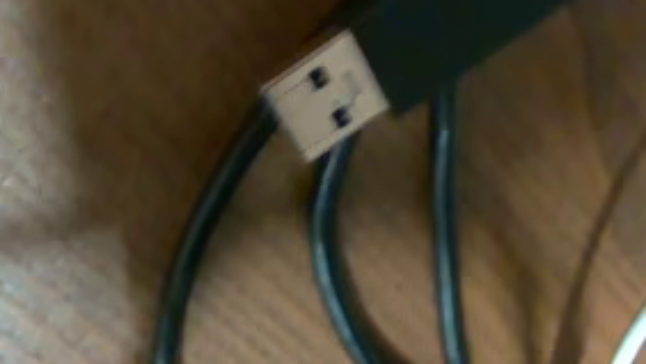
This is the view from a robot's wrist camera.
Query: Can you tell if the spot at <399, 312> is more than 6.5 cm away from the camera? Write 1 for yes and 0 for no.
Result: 1
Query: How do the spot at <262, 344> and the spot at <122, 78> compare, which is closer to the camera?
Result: It looks like the spot at <122, 78> is nearer.
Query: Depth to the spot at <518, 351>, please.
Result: Its depth is about 14.7 cm.
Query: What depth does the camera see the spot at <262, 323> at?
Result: Maybe 12.5 cm.
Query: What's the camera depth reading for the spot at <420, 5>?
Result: 9.4 cm from the camera.
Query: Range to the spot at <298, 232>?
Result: Around 12.0 cm.
